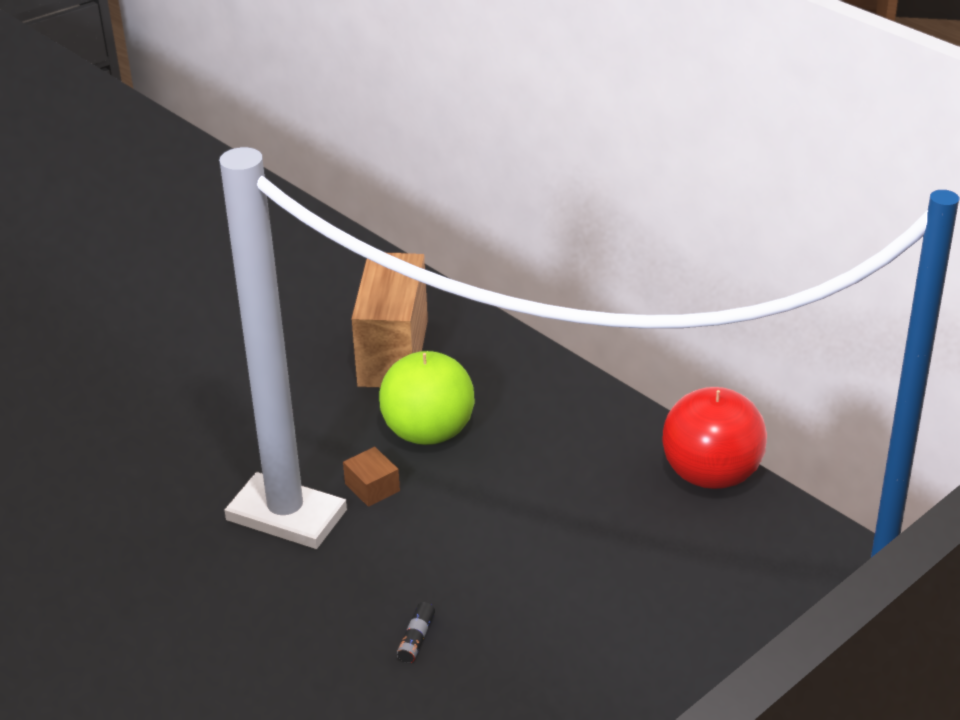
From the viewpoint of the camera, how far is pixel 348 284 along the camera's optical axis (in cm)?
164.6

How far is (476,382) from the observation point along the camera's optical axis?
1.523 meters

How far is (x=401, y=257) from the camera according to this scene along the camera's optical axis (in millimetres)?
1548

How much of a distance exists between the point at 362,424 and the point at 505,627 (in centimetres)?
26.9

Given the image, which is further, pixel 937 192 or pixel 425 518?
pixel 425 518

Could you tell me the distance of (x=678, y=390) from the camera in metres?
2.053

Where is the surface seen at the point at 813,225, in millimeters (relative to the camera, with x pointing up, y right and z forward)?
(139, 344, 1764)

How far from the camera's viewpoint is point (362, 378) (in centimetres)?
151.6

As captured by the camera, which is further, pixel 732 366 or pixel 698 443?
pixel 732 366

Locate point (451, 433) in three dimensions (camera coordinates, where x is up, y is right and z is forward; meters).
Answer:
(-0.062, -0.024, 1.431)

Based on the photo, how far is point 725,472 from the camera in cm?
136.4

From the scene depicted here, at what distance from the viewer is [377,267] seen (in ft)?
5.041

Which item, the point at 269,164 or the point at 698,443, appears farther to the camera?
the point at 269,164

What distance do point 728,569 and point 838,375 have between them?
0.559m

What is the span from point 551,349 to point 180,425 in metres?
0.340

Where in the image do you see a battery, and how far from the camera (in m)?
[415, 632], 1.269 m

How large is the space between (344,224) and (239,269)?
20.03 inches

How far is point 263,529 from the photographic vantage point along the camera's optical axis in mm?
1373
